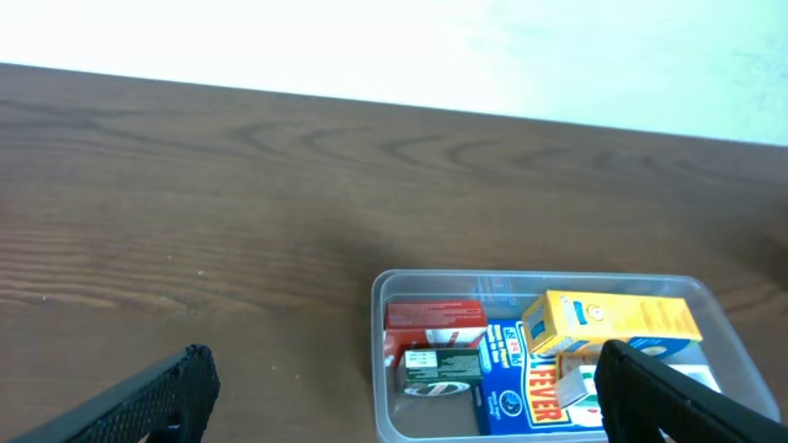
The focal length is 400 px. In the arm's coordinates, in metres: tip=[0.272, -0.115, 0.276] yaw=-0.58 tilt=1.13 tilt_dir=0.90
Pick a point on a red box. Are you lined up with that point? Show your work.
Red box: pixel (425, 324)
Where the gripper would land if lowered vertically: below the image
Offset right in the image ≈ 0.063 m
Offset up in the image ≈ 0.106 m
Image right, in the arm's axes = (cos(yaw), sin(yaw)) = (cos(-0.58), sin(-0.58)) = (0.836, -0.548)
Image up, in the arm's axes = (-sin(yaw), cos(yaw)) = (0.548, 0.836)
Move = offset right × image right + offset up × image up = 0.063 × (0.836, -0.548) + 0.106 × (0.548, 0.836) = (0.111, 0.054) m
Target = tip + move = (0.272, -0.115) + (0.111, 0.054) = (0.383, -0.061) m
Distance to move = √(0.111² + 0.054²) = 0.123 m
Lined up (within 0.02 m)? 0.123 ≥ 0.02, so no
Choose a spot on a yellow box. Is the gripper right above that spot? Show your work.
Yellow box: pixel (573, 320)
Where the gripper would land if lowered vertically: below the image
Offset right in the image ≈ 0.190 m
Offset up in the image ≈ 0.115 m
Image right, in the arm's axes = (cos(yaw), sin(yaw)) = (cos(-0.58), sin(-0.58)) = (0.836, -0.548)
Image up, in the arm's axes = (-sin(yaw), cos(yaw)) = (0.548, 0.836)
Move = offset right × image right + offset up × image up = 0.190 × (0.836, -0.548) + 0.115 × (0.548, 0.836) = (0.222, -0.008) m
Target = tip + move = (0.272, -0.115) + (0.222, -0.008) = (0.494, -0.123) m
Distance to move = √(0.222² + (-0.008)²) = 0.222 m
Lined up (within 0.02 m)? 0.222 ≥ 0.02, so no
